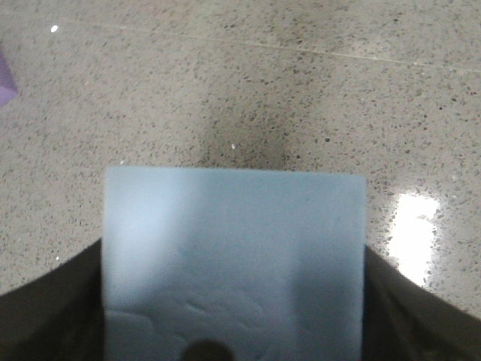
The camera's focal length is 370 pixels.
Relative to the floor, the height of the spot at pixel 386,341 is 6.7 inches.
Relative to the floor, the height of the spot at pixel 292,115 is 0.0 inches.
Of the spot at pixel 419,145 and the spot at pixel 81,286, the spot at pixel 81,286 is higher.
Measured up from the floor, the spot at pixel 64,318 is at 7.6 inches.
